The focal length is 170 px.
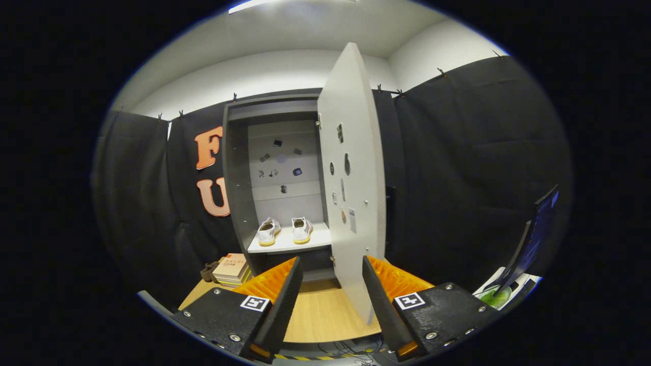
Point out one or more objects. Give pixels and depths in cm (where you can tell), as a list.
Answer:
- wooden table [320, 315]
- dark monitor [532, 244]
- grey shoe cabinet [236, 183]: 55.3 cm

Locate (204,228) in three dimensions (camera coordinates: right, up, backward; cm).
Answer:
(-88.1, -31.3, -89.4)

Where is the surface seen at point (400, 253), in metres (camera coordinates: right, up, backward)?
(0.563, -0.588, -1.166)

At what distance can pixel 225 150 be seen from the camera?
0.463 metres

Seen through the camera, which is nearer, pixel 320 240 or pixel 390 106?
pixel 320 240

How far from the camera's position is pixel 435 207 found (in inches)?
37.12

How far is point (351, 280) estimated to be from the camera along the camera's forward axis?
39.5cm

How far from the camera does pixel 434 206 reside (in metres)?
0.957

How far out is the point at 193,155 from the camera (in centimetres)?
84.3

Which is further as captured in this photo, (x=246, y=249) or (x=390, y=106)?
(x=390, y=106)

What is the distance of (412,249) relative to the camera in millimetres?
1140

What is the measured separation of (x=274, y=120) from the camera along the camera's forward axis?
65.9cm

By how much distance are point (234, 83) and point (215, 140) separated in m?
0.592

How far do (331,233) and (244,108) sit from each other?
0.602 meters

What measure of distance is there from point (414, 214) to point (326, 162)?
957 mm

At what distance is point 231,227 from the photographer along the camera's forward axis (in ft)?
3.063

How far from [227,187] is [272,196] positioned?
32.9cm

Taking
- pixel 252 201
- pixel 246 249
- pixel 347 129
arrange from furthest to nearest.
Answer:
pixel 252 201, pixel 246 249, pixel 347 129
